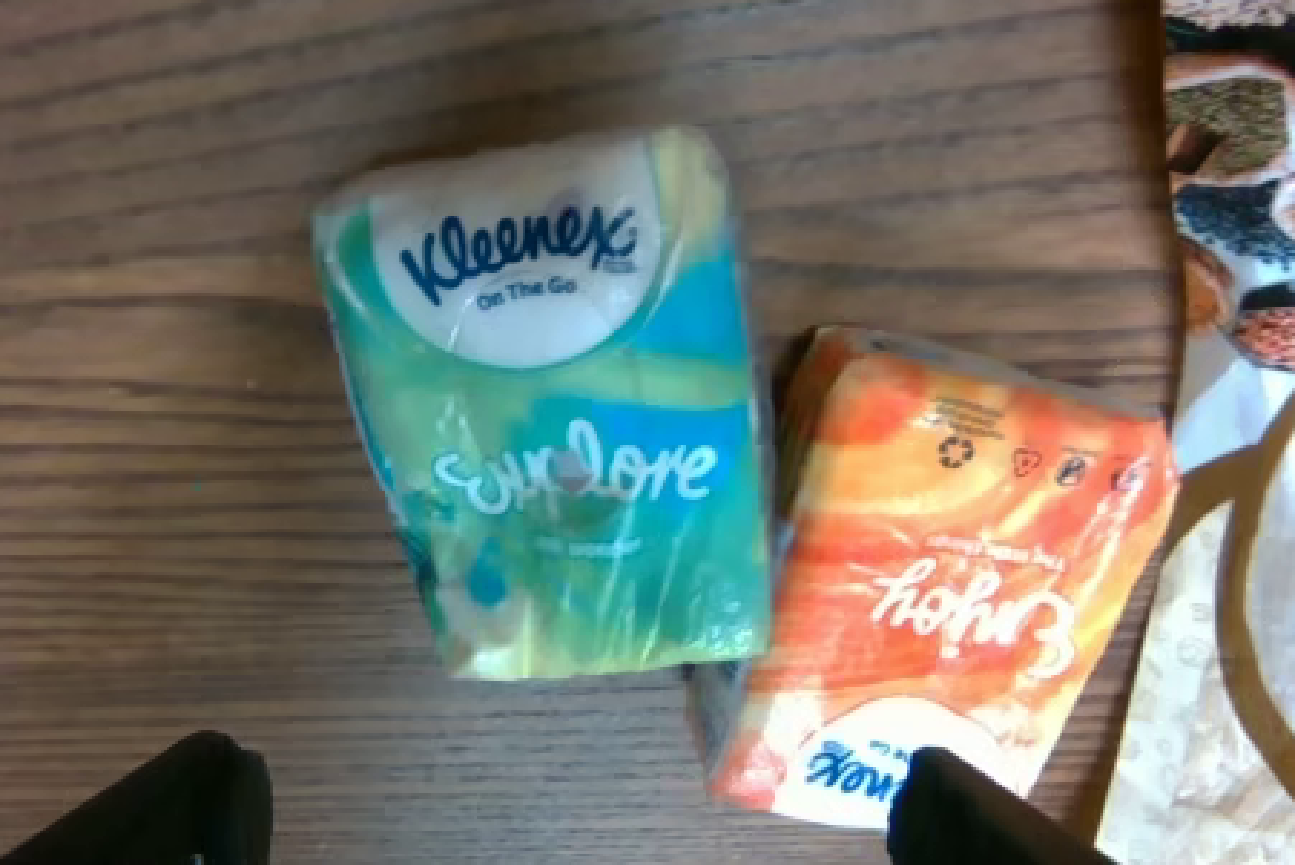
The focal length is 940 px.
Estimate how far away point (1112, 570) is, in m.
0.133
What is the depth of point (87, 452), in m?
0.157
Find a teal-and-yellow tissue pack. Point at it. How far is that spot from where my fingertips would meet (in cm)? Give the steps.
Where the fingertips would meet: at (562, 790), depth ≈ 9.5 cm
Teal-and-yellow tissue pack: at (526, 265), depth ≈ 11.6 cm
Ahead = object depth - fingertip depth = 11.6 - 9.5 = 2.1 cm
Right of the fingertips ≈ -0.5 cm
Down from the fingertips ≈ -5.8 cm
Distance = √(ahead² + right² + down²) = √(2.1² + (-0.5)² + (-5.8)²) = 6.2 cm
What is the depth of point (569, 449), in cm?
12.4
